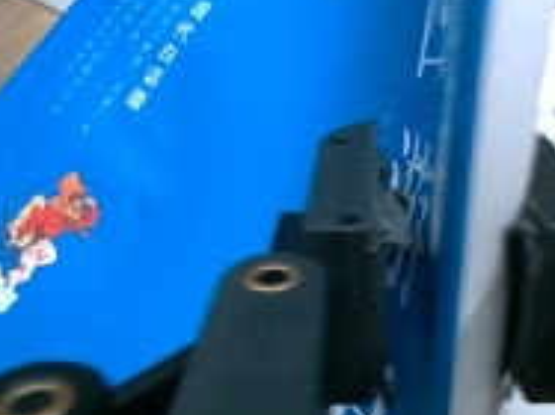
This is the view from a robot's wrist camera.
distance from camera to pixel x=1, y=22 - 40.0 cm
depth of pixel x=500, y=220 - 7.8 cm
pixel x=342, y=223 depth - 8.4 cm
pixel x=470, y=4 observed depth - 7.1 cm
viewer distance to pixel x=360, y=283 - 8.4 cm
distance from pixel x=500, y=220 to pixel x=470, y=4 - 2.7 cm
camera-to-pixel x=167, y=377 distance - 7.4 cm
